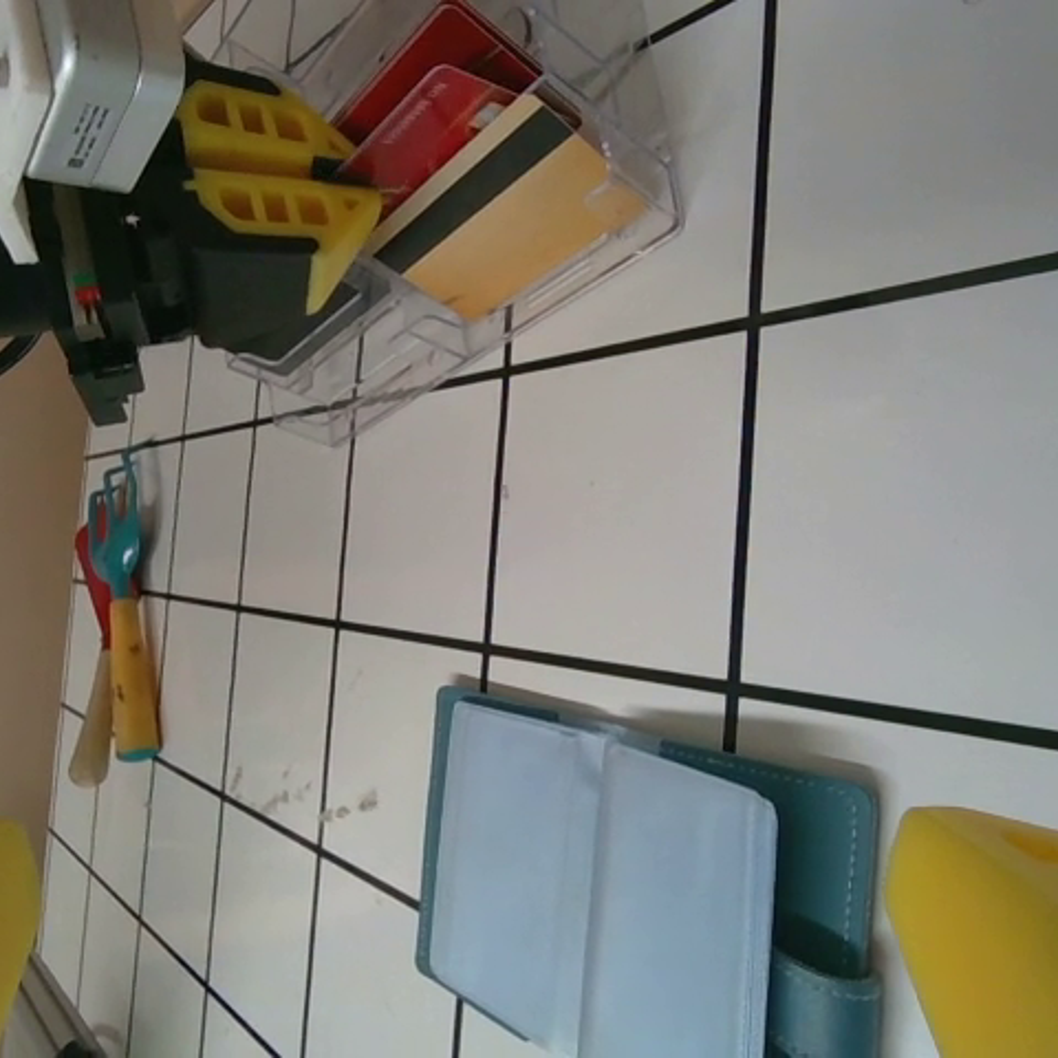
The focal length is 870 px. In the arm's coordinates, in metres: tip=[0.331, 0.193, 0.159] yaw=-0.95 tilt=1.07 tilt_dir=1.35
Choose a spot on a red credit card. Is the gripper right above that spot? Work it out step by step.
Red credit card: at (452, 104)
Where the gripper would land: (995, 796)
Gap right in the image: about -0.086 m
Gap up in the image: about 0.193 m
Image right, in the arm's axes = (cos(yaw), sin(yaw)) = (cos(-0.95), sin(-0.95)) = (0.582, -0.813)
Image up, in the arm's axes = (-sin(yaw), cos(yaw)) = (0.813, 0.582)
Move = gap right * image right + gap up * image up = -0.086 * (0.582, -0.813) + 0.193 * (0.813, 0.582) = (0.107, 0.182) m
New position = tip + move = (0.331, 0.193) + (0.107, 0.182) = (0.438, 0.375) m
Distance to move = sqrt(0.107^2 + 0.182^2) = 0.211 m
Lined up (within 0.02 m)? 0.211 >= 0.02, so no
